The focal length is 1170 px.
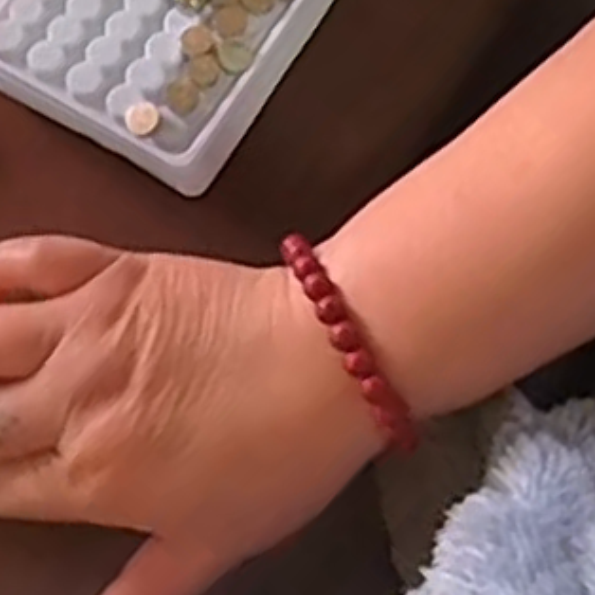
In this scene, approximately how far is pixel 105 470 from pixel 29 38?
0.154 m

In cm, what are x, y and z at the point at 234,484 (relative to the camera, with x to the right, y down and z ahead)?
(-1.8, 5.0, 32.5)

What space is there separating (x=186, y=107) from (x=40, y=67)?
0.173 feet

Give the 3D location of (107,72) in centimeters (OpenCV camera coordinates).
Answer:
(-6.3, -7.5, 37.9)

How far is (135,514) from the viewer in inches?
12.78

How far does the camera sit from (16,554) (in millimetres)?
365

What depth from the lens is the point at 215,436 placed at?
0.320m

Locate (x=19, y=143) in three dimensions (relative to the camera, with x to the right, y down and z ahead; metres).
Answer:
(-0.096, -0.053, 0.395)

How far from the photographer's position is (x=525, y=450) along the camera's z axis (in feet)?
1.061

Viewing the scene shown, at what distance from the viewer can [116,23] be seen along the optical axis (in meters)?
0.385

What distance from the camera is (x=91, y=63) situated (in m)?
0.380

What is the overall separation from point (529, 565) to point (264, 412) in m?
0.077

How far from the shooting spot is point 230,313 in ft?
1.071

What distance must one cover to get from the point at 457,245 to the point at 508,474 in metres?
0.061

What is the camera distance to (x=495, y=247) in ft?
1.038

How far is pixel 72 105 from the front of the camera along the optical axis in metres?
0.378
